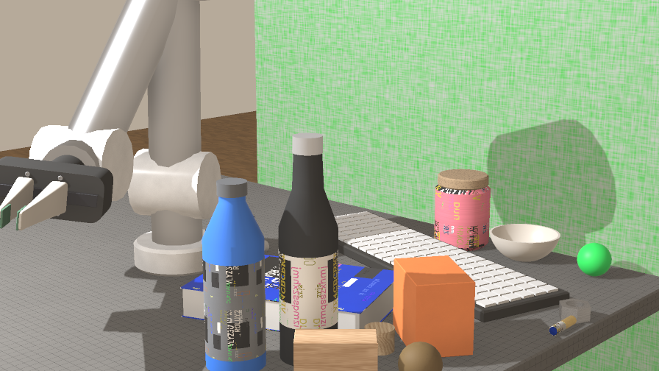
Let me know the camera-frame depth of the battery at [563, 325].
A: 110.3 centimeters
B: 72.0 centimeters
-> A: 110.3 centimeters
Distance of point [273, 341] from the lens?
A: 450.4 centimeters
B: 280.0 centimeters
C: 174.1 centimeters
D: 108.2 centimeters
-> D: 108.2 centimeters
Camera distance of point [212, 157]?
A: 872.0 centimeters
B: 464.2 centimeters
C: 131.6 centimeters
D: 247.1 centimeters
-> C: 131.6 centimeters
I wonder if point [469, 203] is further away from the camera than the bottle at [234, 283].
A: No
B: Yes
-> B: Yes
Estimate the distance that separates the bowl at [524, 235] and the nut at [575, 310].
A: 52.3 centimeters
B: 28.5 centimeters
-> B: 28.5 centimeters
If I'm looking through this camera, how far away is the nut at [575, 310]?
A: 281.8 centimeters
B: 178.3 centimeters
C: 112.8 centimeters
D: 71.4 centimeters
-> C: 112.8 centimeters
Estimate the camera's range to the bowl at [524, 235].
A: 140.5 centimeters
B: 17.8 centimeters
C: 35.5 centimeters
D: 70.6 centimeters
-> A: 140.5 centimeters
